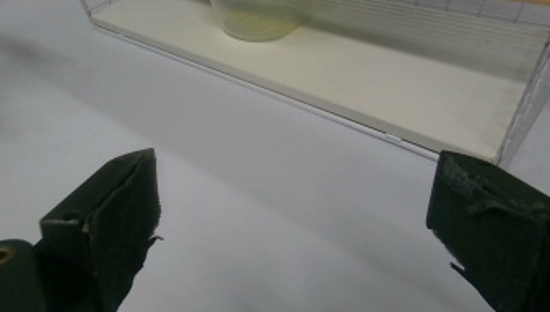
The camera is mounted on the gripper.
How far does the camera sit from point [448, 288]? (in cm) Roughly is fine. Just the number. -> 17
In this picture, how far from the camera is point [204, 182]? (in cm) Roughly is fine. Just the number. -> 22
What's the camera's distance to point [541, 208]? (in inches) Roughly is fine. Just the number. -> 3
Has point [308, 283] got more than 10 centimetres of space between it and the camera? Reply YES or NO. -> YES
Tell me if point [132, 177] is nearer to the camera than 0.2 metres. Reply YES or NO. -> YES
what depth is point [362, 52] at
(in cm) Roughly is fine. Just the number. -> 28
